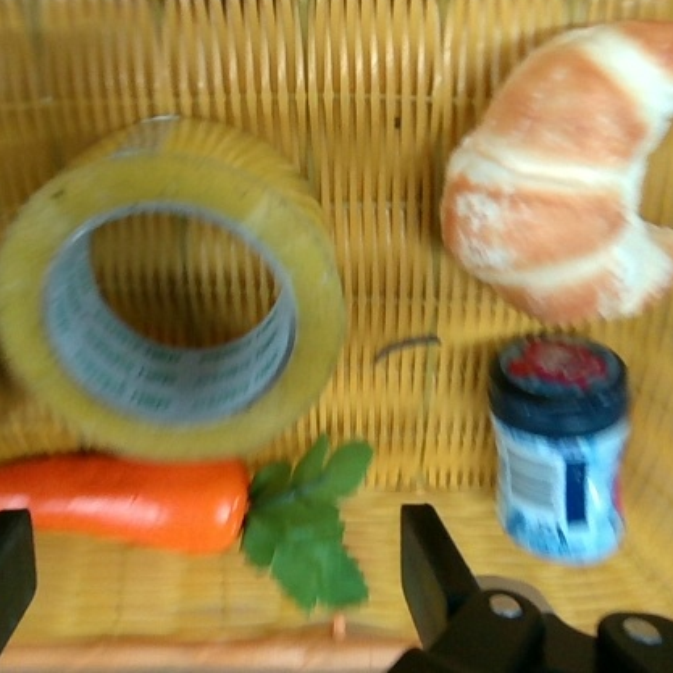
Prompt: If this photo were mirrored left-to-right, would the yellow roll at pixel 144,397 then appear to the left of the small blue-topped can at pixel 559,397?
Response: no

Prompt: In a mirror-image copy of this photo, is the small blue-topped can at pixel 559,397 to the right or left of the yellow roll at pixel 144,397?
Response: left

